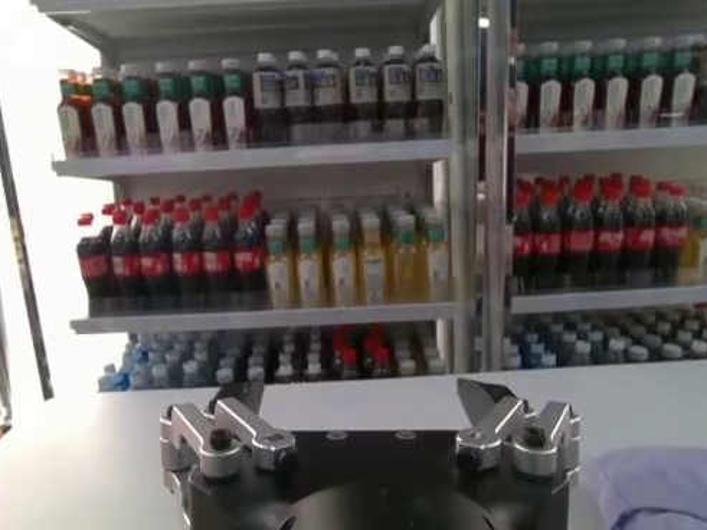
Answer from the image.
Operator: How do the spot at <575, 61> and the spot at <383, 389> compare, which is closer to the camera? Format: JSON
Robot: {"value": "spot at <383, 389>"}
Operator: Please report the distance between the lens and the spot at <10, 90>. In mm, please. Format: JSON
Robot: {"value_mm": 1554}
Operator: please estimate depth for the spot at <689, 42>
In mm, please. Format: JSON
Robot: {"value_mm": 1066}
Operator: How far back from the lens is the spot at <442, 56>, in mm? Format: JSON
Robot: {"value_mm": 1085}
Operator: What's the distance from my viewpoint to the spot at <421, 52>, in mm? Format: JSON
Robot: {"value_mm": 1049}
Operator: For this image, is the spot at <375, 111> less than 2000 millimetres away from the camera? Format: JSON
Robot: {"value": true}
